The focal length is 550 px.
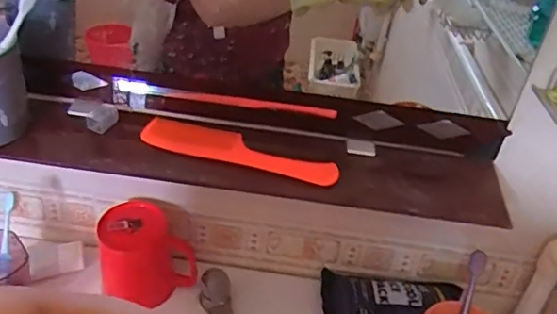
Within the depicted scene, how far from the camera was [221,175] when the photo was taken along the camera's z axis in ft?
1.862

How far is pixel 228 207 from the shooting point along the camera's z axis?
2.328 ft

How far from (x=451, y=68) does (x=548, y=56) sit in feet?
2.792

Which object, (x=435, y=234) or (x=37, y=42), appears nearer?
(x=37, y=42)

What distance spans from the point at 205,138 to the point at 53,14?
22.9cm

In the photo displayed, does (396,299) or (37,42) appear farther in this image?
(396,299)

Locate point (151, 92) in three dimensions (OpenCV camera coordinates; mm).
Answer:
(-147, -74, 628)

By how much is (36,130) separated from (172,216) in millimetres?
206

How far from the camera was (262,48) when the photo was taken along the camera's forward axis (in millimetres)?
1162

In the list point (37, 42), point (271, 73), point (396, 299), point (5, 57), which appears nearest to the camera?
point (5, 57)

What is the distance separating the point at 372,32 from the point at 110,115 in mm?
2007

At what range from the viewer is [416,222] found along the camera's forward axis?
28.25 inches

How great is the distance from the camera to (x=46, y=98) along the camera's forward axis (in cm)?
63.1

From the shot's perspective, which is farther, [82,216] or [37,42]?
[82,216]

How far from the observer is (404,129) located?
0.626 meters

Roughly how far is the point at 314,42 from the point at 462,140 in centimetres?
204.8

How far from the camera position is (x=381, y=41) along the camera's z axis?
7.846ft

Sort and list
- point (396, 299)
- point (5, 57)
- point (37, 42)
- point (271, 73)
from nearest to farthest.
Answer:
point (5, 57) → point (37, 42) → point (396, 299) → point (271, 73)

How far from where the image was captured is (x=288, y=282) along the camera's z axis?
74.3 centimetres

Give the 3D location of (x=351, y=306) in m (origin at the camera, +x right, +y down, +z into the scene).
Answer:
(0.088, 0.183, 0.684)

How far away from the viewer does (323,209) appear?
0.714m

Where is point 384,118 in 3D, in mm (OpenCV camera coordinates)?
(118, -43, 622)

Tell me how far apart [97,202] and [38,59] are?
0.659 ft
